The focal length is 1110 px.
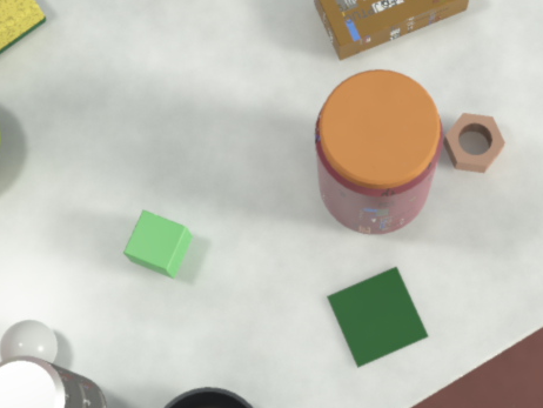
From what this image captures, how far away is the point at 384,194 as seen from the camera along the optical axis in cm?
70.5

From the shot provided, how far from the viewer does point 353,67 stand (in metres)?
0.854

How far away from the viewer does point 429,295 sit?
2.652ft

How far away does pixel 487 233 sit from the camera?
32.15 inches

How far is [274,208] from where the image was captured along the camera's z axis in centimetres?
83.1

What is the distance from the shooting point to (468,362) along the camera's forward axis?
79.5 cm

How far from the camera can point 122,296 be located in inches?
32.38

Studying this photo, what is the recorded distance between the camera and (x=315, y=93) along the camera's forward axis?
0.851m
